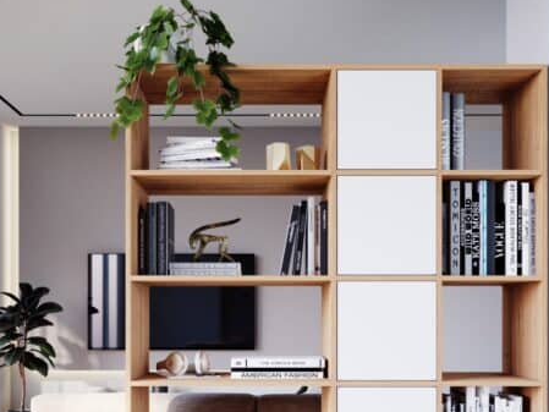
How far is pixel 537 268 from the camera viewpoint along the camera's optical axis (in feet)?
9.21

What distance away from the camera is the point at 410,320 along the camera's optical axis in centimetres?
277

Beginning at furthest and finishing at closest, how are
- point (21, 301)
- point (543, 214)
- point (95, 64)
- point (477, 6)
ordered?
point (21, 301)
point (95, 64)
point (477, 6)
point (543, 214)

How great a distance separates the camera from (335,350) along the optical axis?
2.76 m

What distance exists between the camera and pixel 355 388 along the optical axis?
2.76 meters

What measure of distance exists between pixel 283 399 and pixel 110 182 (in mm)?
4579

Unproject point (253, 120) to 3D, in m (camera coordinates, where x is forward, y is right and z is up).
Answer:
(7.47, -0.18, 0.72)

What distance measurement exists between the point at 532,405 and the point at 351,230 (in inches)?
31.5

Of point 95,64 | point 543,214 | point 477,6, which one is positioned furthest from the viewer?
point 95,64

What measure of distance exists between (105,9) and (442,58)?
6.94ft

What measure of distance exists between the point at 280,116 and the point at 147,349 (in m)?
4.44

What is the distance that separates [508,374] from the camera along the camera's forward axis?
3.07 m

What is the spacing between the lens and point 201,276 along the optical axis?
9.18 feet

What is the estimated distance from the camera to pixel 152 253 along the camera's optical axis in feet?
9.38

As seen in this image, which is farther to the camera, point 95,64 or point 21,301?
point 21,301

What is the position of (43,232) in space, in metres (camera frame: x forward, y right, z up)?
(7.79, -2.04, -0.24)

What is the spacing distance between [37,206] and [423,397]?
5682 mm

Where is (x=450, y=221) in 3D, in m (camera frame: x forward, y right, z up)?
(2.85, 0.56, -0.05)

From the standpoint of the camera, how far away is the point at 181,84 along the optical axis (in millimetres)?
2961

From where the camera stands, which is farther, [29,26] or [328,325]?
[29,26]

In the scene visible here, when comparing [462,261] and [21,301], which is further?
[21,301]

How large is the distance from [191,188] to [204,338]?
4.68m

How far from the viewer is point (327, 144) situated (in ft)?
9.86
